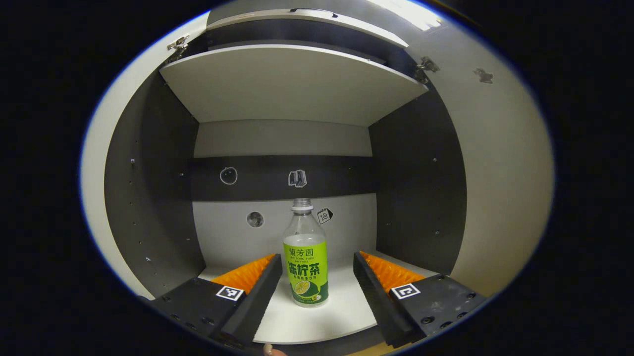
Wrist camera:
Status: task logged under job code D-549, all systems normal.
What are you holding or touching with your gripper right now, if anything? Nothing that I can clearly see
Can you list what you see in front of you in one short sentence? I see a bottle with a green label inside a grey and white cabinet, small drawings or stickers on its back wall, and my two gripper fingers with orange parts.
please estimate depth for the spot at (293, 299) 21.5 cm.
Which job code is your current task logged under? Job code D-549
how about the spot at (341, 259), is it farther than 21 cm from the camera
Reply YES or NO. YES.
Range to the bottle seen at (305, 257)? 18.5 cm.
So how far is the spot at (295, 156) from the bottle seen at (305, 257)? 26.3 cm.
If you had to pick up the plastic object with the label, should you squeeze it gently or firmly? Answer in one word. Gently
